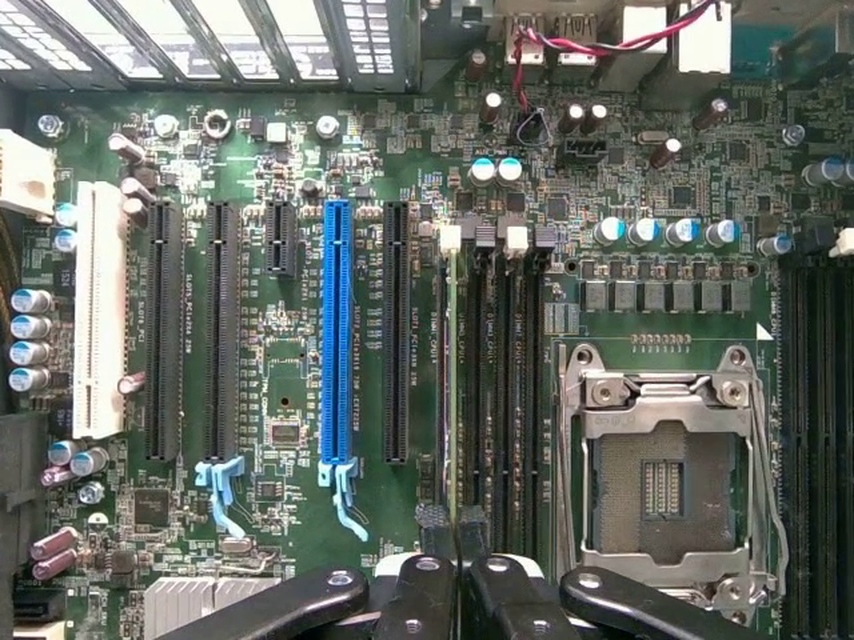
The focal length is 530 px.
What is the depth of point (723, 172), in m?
0.194
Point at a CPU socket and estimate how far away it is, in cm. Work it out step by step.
Position in the image: (663, 472)
Edges: (558, 481), (773, 483)
Size in pixels = √((773 − 558)² + (483 − 481)²) = 215 px
True size ≈ 7.8 cm
Distance from the camera = focal length × true size / size in pixels = 530 × 7.8 / 215 = 19.2 cm
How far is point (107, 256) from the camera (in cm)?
18.1
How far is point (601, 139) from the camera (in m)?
0.182
